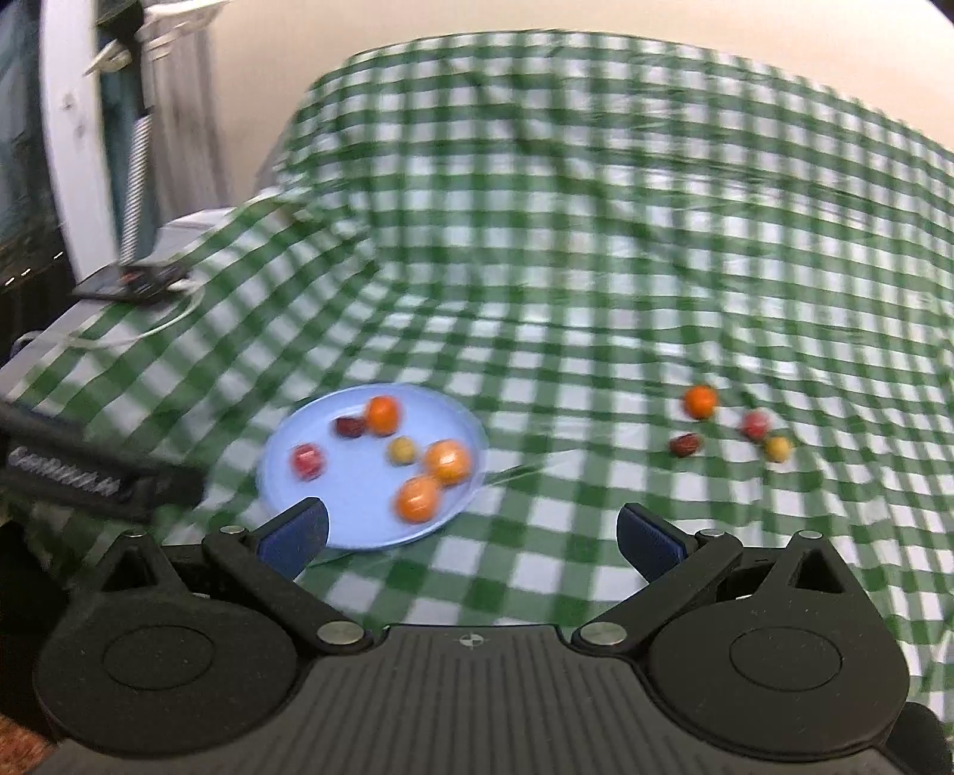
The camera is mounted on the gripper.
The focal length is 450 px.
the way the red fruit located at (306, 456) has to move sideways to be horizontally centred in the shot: right.
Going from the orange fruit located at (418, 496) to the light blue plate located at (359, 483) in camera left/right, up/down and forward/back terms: 6 centimetres left, 0 centimetres up and 4 centimetres forward.
